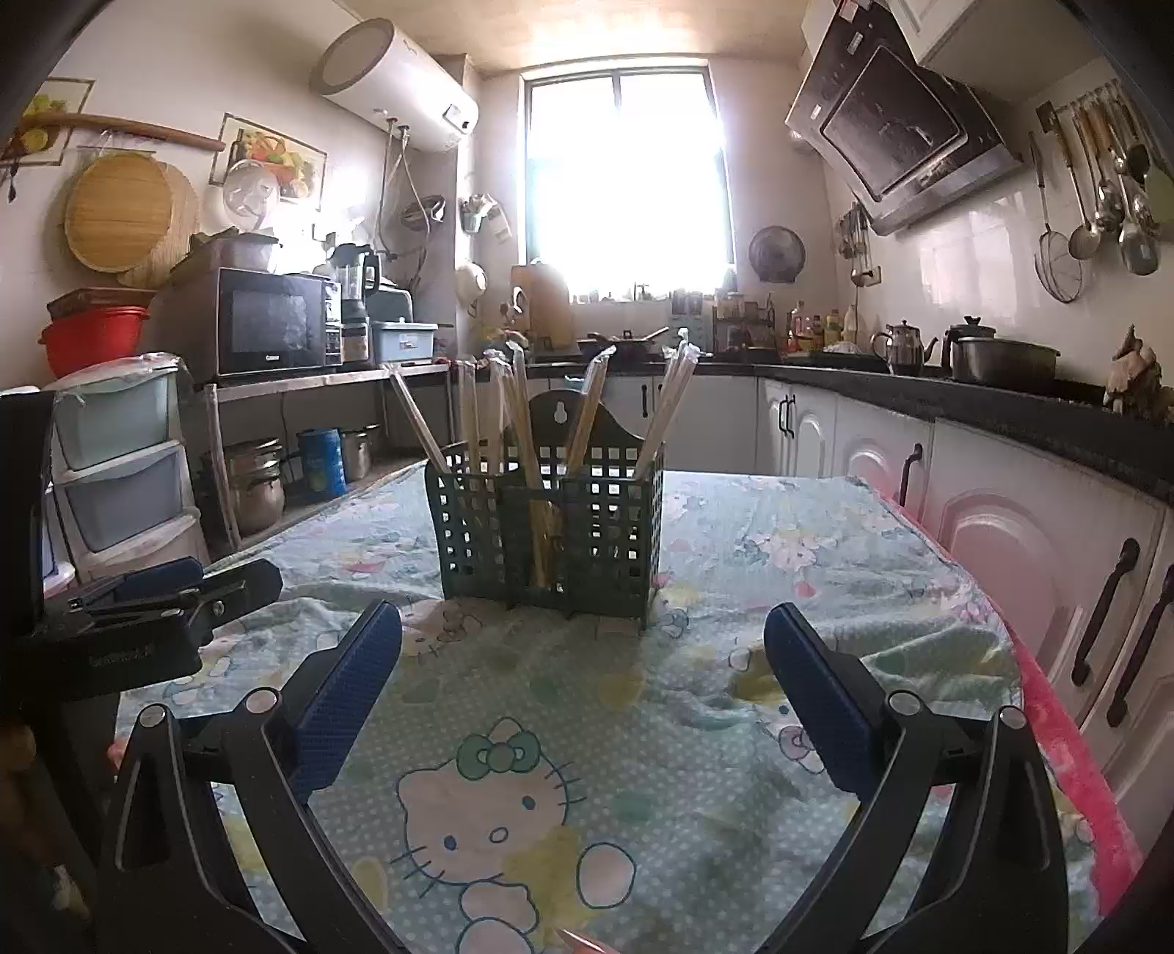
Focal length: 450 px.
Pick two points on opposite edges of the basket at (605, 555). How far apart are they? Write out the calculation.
Actual size ~ 17.6 cm
Opposite edges: (528, 604), (559, 391)
Size in the image = sqrt((559 - 528)**2 + (604 - 391)**2) = 215 px
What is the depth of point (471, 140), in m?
1.92
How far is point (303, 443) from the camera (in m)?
1.10
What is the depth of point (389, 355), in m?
1.49
